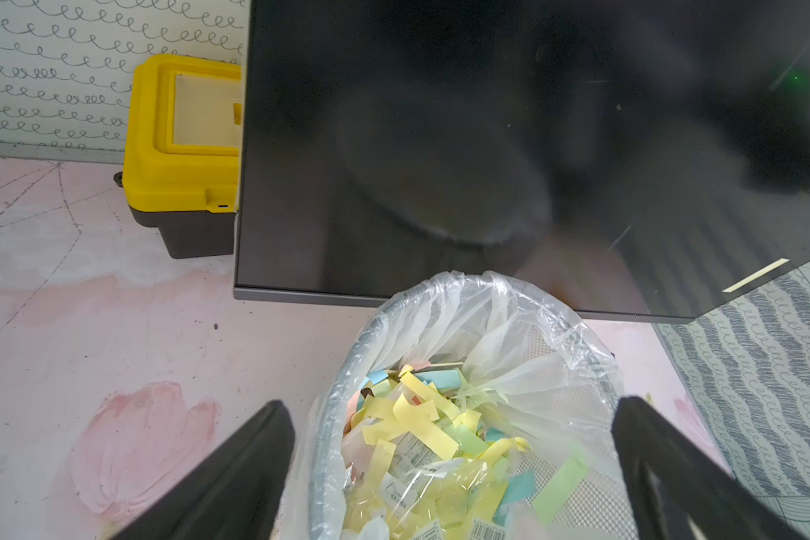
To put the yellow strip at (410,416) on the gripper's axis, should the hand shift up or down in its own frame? Move down.
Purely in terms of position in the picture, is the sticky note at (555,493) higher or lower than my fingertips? The sticky note at (555,493) is lower in the picture.
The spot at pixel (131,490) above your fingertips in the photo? No.
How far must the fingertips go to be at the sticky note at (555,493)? Around 263 millimeters to the sticky note at (555,493).
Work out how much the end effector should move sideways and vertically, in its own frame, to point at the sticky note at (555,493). The gripper should go 83 millimeters to the right and 229 millimeters down.
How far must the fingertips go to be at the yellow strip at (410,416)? Around 284 millimeters to the yellow strip at (410,416).
